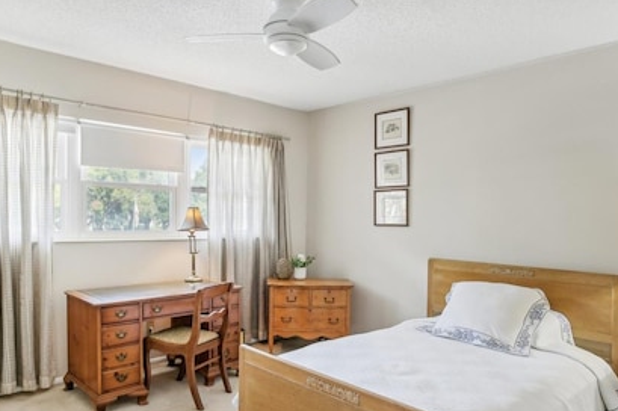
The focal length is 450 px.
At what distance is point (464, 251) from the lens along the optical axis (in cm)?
386

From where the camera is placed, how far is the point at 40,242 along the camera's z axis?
334 cm

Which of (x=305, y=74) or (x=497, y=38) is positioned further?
(x=305, y=74)

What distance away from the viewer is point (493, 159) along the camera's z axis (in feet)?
12.2

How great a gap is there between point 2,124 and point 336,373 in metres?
2.90

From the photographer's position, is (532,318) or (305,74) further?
(305,74)

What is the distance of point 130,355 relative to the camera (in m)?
3.13

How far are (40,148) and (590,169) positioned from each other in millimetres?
4021

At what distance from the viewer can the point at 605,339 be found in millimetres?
2989

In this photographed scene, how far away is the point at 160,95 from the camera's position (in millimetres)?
4090

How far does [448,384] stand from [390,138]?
2.72m

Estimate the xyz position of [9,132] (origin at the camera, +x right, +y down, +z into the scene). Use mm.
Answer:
(-2161, -522, 3264)

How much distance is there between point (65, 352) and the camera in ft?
11.5

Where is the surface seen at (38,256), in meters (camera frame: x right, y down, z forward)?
(-2.03, 0.39, 3.33)

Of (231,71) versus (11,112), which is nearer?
(11,112)

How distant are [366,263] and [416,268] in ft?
1.97

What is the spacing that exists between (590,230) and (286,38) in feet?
8.18

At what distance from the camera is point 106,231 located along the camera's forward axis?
3778mm

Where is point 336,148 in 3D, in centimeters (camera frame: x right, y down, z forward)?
(30, -61, 499)

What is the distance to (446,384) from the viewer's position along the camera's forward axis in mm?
2214

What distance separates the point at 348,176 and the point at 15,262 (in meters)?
3.12

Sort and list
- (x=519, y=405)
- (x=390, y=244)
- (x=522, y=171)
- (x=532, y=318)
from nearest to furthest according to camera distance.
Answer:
(x=519, y=405) → (x=532, y=318) → (x=522, y=171) → (x=390, y=244)

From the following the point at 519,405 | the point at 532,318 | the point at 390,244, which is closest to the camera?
the point at 519,405
